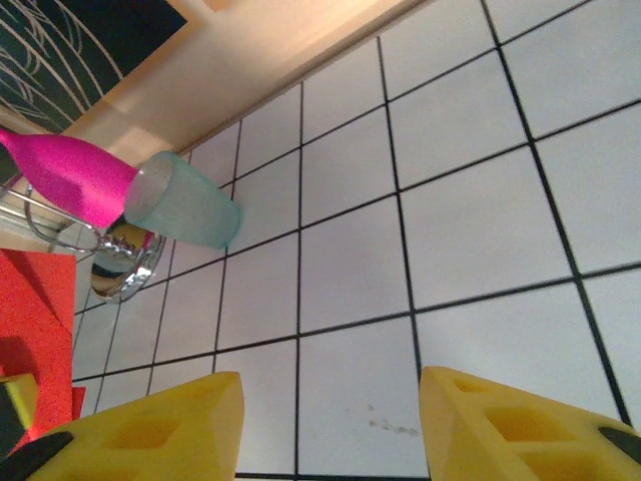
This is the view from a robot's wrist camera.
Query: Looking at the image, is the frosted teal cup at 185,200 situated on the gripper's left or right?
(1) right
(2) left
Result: 2
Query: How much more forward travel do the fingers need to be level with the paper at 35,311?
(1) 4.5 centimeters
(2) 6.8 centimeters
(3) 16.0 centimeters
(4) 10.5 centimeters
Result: 3
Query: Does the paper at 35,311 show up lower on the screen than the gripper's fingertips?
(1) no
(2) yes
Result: 1
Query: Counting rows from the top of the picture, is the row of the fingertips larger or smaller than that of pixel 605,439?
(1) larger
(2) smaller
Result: 2
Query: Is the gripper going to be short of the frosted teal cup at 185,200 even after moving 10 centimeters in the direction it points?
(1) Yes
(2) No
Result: 1
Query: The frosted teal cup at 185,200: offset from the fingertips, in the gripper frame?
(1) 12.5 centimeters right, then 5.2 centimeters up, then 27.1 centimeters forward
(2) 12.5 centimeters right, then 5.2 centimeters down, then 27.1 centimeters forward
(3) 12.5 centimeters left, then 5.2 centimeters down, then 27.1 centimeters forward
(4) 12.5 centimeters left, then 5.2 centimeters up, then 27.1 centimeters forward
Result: 3
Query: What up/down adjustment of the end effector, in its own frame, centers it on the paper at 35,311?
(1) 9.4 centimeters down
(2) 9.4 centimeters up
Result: 1
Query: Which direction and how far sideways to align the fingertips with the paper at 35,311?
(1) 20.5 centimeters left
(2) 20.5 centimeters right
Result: 1
